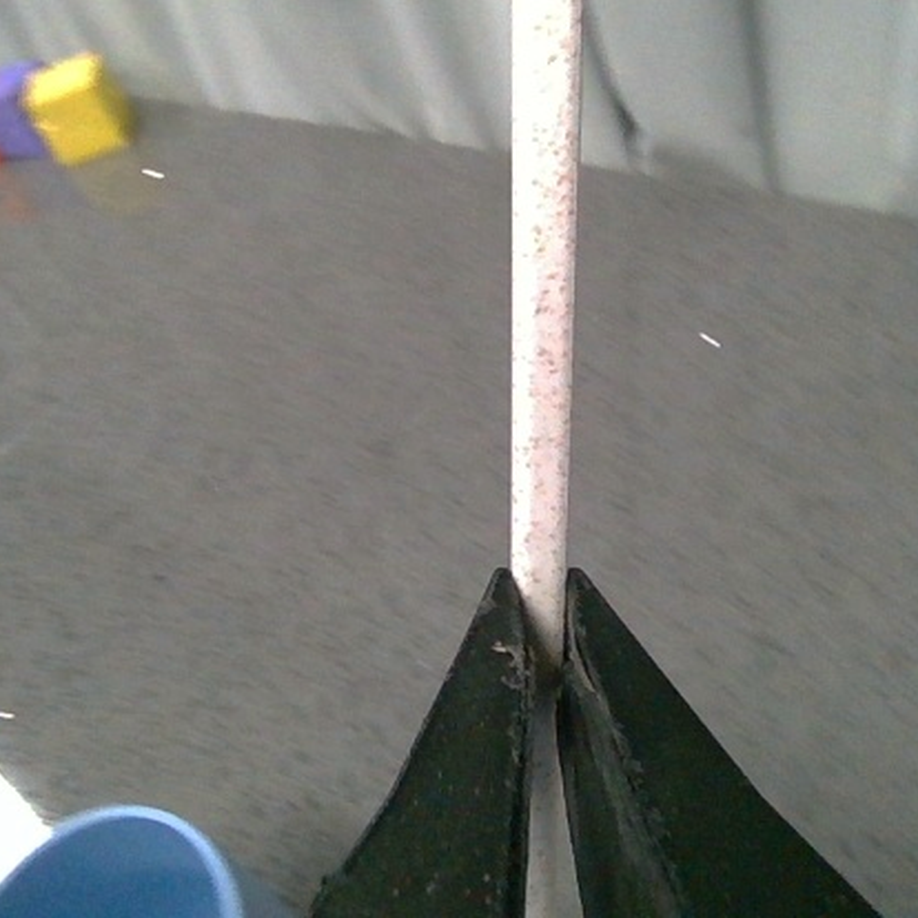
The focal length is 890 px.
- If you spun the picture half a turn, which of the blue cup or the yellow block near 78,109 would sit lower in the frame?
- The yellow block
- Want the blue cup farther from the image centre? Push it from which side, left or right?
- Right
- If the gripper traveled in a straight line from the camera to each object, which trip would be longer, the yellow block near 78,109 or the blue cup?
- The yellow block
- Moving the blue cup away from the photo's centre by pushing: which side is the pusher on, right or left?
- Right
